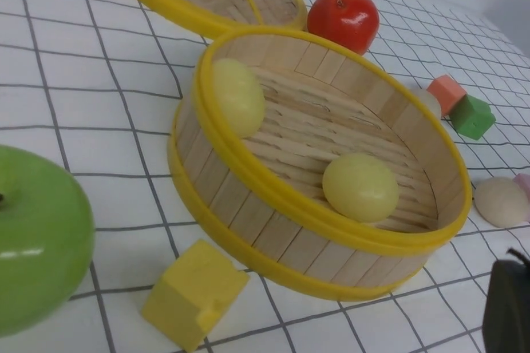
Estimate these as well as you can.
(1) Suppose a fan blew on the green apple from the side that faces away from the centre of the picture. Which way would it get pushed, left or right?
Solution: right
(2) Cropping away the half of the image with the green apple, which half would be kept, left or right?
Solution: right
